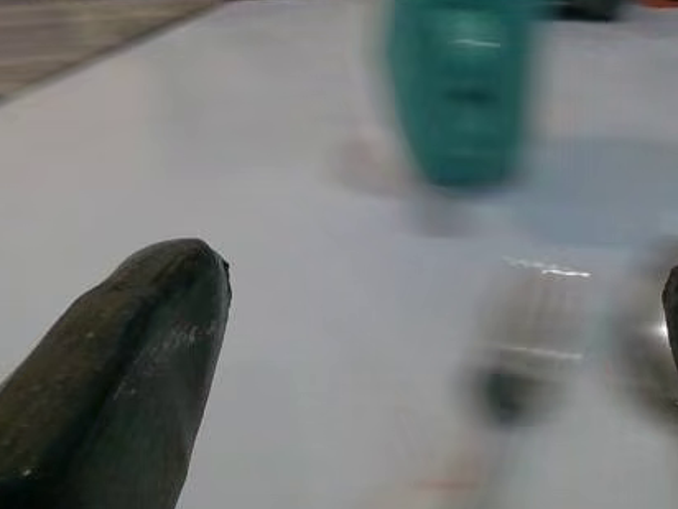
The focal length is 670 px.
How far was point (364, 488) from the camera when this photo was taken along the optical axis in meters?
0.169

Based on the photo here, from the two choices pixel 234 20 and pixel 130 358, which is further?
pixel 234 20

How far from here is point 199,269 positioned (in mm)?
93

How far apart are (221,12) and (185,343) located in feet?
2.314

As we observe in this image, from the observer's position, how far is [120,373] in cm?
6.8

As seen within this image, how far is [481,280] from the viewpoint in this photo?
23.7 cm

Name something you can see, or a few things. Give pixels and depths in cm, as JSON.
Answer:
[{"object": "fork", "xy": [512, 340], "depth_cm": 20.7}, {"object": "mug", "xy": [463, 63], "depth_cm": 24.0}]

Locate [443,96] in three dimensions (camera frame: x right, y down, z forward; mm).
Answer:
(41, -63, 261)

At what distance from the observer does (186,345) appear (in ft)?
0.283

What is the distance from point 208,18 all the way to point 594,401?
24.97 inches

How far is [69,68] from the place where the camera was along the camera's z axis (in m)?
0.567

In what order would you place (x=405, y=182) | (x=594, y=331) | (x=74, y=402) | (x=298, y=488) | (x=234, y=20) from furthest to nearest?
(x=234, y=20) > (x=405, y=182) > (x=594, y=331) > (x=298, y=488) > (x=74, y=402)

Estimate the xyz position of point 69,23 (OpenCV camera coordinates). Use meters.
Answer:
(-0.287, -0.247, 0.732)

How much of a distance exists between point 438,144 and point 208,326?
19.8cm

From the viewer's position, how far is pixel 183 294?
0.282ft

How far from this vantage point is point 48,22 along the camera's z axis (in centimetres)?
75.1

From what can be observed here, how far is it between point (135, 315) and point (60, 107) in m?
0.441

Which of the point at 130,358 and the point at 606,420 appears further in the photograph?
the point at 606,420
